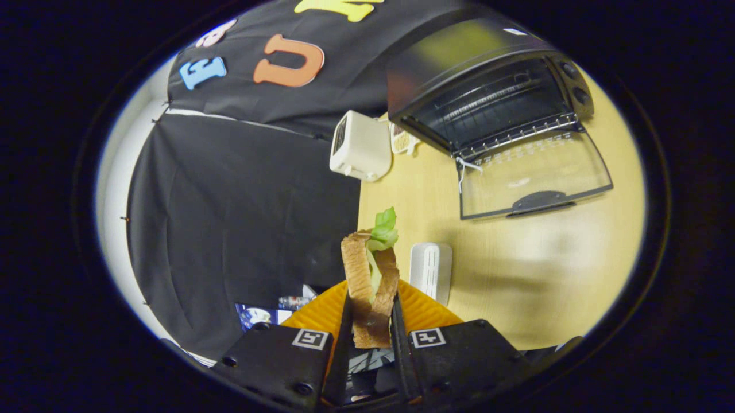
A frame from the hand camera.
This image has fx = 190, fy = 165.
Could you estimate how far point <352, 207> is from the camera? Round it. Answer in a sentence. Point <352, 207> has a depth from the camera of 104 centimetres.
Could you estimate how far the sandwich at <370, 287> is from the camera? Round it. Answer in a sentence. The sandwich at <370, 287> has a depth from the camera of 11 centimetres.
Could you estimate how far point <506, 154> is from the camera? Round it. Answer in a sentence. Point <506, 154> has a depth from the camera of 26 centimetres.
Could you estimate how far point <463, 234> is from the camera? Round it. Answer in a sentence. Point <463, 234> has a depth from the camera of 31 centimetres.
